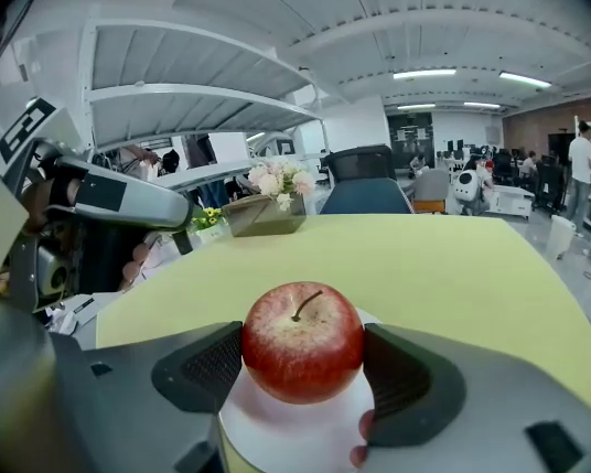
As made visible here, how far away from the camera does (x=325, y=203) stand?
0.770 meters

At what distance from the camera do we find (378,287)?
0.632 feet

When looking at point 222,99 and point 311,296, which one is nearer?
point 311,296

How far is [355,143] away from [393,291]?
5.893 metres

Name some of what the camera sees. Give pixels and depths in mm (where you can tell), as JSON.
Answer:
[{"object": "plate", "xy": [296, 447]}, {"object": "apple", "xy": [302, 342], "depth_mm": 69}]

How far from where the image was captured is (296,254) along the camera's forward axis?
0.317 metres

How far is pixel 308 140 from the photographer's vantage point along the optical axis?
5329 millimetres

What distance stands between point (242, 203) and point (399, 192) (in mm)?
609

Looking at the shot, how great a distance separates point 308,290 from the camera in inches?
3.72

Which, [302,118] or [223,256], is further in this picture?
[302,118]

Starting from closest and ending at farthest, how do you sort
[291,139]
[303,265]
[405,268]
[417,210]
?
[405,268]
[303,265]
[417,210]
[291,139]

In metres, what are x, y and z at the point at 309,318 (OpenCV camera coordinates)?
(0.007, 0.042, 0.079)

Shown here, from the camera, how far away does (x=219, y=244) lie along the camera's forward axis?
0.464 meters

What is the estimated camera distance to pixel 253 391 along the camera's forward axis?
0.326 ft

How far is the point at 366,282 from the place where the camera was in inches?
8.09

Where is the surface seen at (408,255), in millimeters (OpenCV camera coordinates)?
(183, 29, 237)

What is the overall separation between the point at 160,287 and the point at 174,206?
0.324m

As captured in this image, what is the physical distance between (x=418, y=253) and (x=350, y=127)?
19.239 ft
